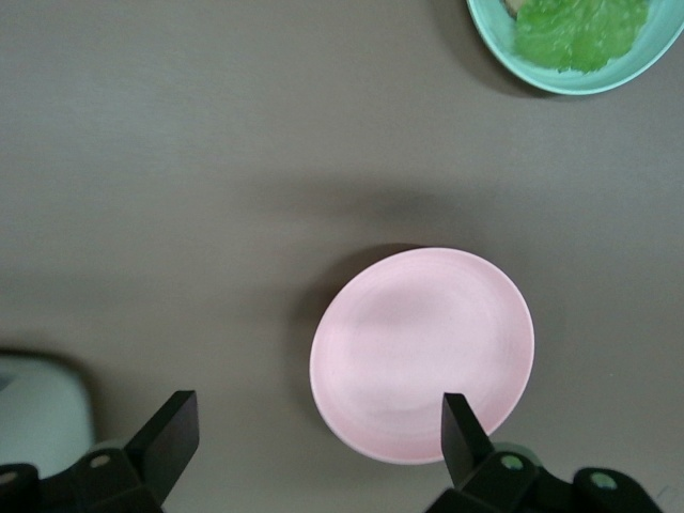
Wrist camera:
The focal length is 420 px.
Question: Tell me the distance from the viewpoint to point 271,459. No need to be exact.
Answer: about 15 in

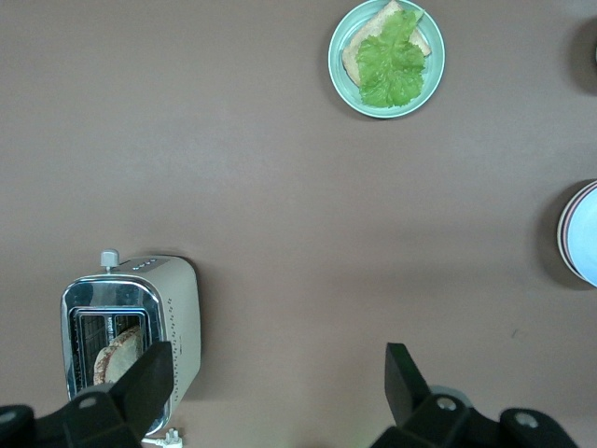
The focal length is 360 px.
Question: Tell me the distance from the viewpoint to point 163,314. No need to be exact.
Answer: about 21 in

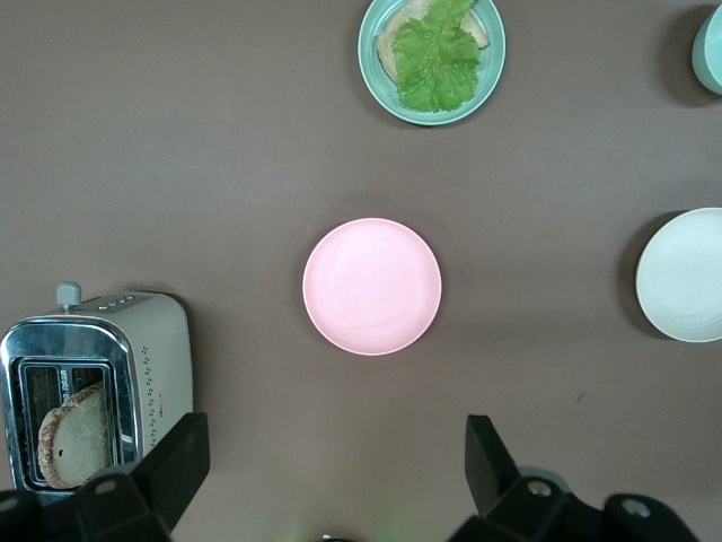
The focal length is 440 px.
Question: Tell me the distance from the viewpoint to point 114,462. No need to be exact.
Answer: about 20 in

